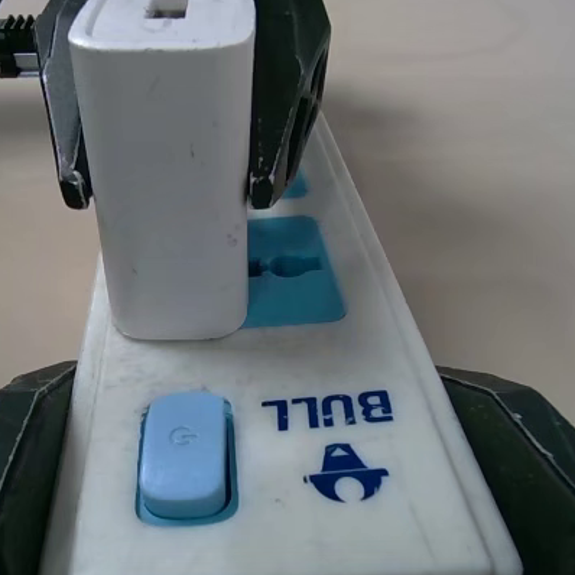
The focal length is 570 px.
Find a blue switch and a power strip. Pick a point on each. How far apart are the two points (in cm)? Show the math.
Blue switch: at (182, 457), depth ≈ 7.2 cm
Power strip: at (286, 399), depth ≈ 8.1 cm
Difference in the image plane ≈ 1.6 cm
Depth difference = 8.1 - 7.2 = 0.9 cm
Straight-line distance = sqrt(difference in the image plane^2 + depth difference^2) = sqrt(1.6^2 + 0.9^2) = 1.8 cm
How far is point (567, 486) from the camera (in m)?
0.062
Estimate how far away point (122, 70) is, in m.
0.070
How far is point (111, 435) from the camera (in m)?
0.078
